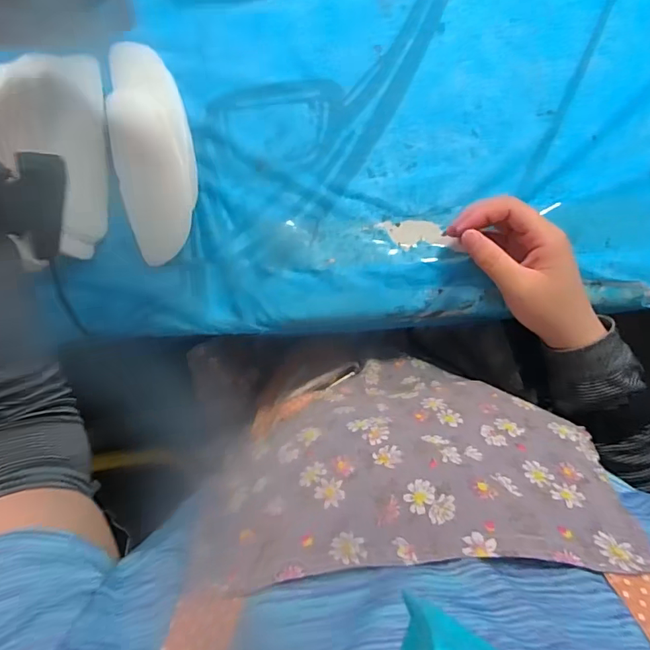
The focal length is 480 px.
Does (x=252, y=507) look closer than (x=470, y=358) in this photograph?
Yes

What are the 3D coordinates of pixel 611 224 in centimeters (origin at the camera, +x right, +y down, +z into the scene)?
(25.5, -9.0, 42.0)

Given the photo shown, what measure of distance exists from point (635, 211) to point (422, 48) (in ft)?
0.801

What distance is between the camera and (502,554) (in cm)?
24.9

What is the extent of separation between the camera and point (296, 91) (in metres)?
0.446

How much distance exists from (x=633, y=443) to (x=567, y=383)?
2.51 inches

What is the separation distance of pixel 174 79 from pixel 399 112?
22.1cm

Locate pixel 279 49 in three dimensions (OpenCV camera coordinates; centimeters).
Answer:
(-4.5, -27.0, 44.8)

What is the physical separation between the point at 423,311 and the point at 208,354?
0.337 metres

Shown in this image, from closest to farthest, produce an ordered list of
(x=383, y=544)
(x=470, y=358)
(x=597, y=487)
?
1. (x=383, y=544)
2. (x=597, y=487)
3. (x=470, y=358)

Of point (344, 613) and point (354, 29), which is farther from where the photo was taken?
point (354, 29)

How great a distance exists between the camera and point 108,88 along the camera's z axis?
460 mm

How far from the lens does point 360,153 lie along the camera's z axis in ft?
1.436

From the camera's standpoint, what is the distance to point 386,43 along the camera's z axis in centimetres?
43.6

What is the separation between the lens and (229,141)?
45.3 centimetres

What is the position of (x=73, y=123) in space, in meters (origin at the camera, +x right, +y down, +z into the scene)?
(-0.239, -0.192, 0.443)

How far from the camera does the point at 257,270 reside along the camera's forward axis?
447mm

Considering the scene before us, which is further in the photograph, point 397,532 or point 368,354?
point 368,354

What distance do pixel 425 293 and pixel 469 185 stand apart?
0.107 m

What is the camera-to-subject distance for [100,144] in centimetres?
45.5

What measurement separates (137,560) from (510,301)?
0.997 feet

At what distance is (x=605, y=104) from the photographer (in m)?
0.419

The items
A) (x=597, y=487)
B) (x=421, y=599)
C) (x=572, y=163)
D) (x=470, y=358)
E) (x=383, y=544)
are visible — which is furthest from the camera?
(x=470, y=358)
